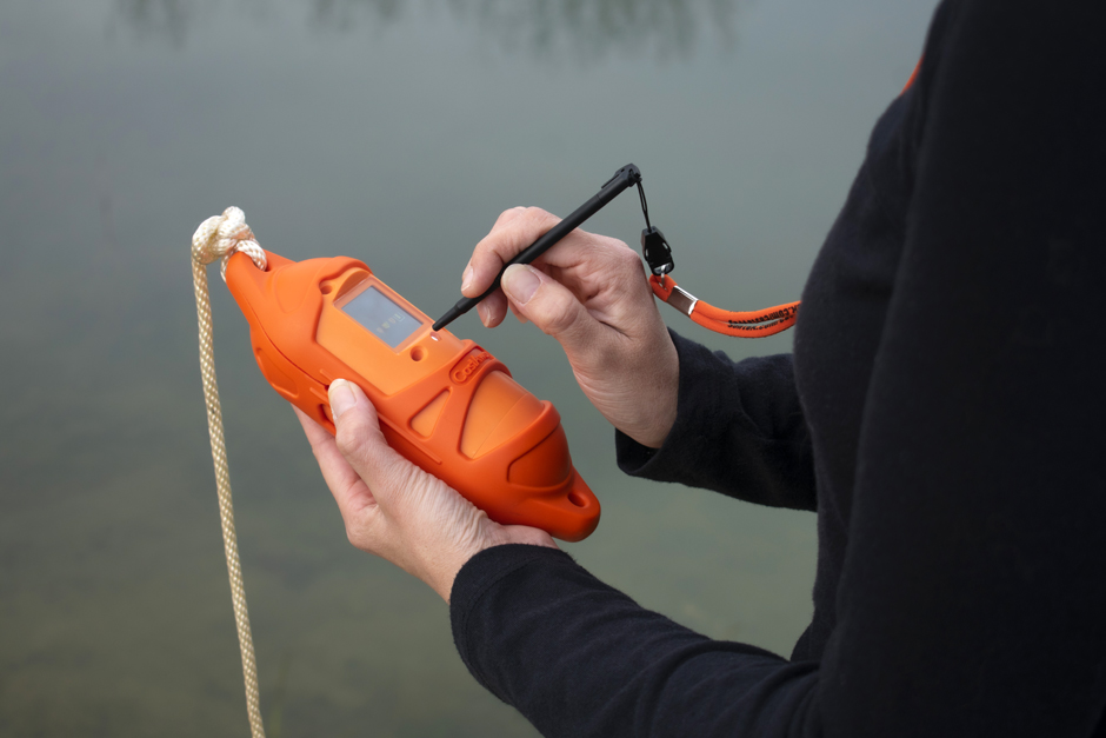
The orange handheld device at (x=413, y=389) to the sleeve cuff at (x=685, y=417), how far?
Roughly 120 millimetres
How long is the orange handheld device at (x=413, y=389)?
Roughly 198 millimetres
50 millimetres of clearance, enough for the knot in rope? (yes/no)
Yes
i need the depth for the sleeve cuff at (x=685, y=417)
Roughly 441 millimetres
Please report the distance between the lens and the knot in rope.
Roughly 465 millimetres
